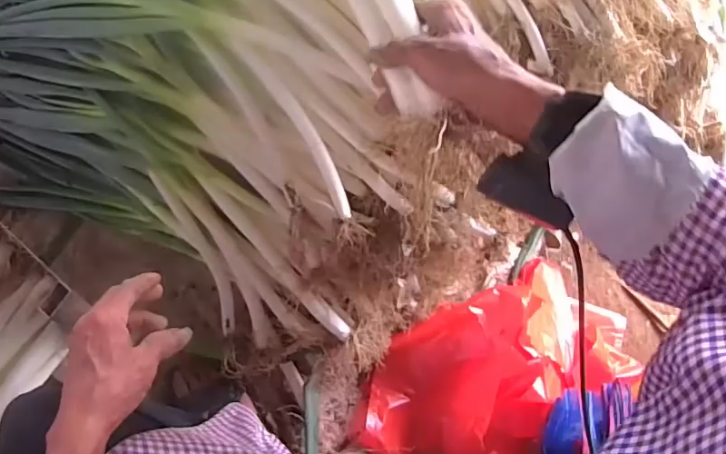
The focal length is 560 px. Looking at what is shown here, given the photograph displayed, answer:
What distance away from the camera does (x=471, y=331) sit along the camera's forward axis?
0.86 meters

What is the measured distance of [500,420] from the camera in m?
0.84

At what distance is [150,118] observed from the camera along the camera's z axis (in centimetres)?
78.3

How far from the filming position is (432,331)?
34.31 inches

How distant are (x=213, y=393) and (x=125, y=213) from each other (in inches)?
13.72

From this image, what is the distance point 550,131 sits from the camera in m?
0.35

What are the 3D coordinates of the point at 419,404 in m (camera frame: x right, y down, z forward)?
(0.098, 0.295, 0.893)

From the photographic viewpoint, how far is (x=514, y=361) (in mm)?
824

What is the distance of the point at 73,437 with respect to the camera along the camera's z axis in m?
0.34

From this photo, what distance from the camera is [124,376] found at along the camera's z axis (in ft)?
1.24

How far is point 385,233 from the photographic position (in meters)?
0.70

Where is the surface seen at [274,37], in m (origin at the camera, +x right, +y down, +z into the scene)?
(-0.111, -0.241, 0.680)

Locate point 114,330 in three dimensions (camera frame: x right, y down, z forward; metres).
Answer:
(-0.183, 0.083, 0.388)
